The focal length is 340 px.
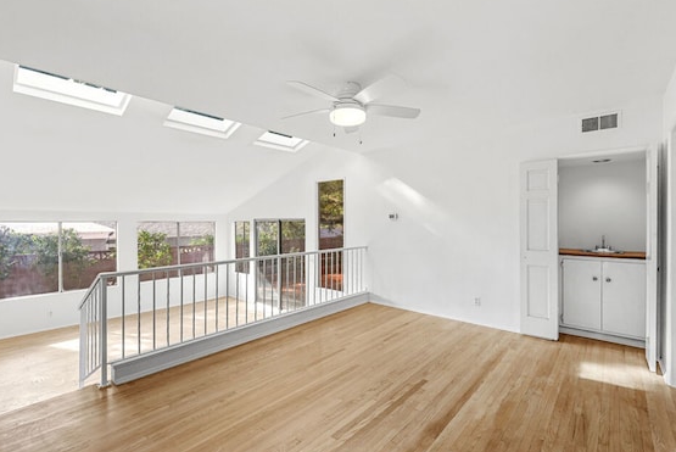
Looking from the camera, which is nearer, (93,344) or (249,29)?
(249,29)

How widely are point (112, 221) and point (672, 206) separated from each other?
8.90m

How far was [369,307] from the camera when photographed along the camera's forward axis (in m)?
5.71

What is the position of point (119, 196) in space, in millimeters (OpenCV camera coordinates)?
(-4200, -565, 6564)

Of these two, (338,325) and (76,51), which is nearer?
(76,51)

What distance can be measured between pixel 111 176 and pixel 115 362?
3.88 m

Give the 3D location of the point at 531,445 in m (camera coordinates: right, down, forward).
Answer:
(1.27, 1.44, 2.19)

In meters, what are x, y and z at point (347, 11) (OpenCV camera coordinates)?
(0.06, -1.36, 2.11)

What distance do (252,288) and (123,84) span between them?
235 inches

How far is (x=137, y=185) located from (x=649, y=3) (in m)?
7.16

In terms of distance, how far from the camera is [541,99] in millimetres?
3523

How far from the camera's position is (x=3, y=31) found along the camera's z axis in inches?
90.2

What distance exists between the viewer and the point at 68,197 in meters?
6.12

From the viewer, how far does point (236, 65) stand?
285 centimetres

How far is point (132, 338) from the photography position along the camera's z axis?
20.2 ft

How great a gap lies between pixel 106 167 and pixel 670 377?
7.52 metres

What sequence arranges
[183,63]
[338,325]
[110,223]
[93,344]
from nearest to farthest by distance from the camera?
[183,63], [93,344], [338,325], [110,223]

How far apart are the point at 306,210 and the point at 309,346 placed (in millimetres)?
3537

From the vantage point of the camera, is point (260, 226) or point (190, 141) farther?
point (260, 226)

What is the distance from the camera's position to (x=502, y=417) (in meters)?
2.51

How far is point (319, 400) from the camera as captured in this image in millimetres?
2791

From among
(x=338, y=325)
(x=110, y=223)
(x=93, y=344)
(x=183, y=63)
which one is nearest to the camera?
(x=183, y=63)

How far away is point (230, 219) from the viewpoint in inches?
356
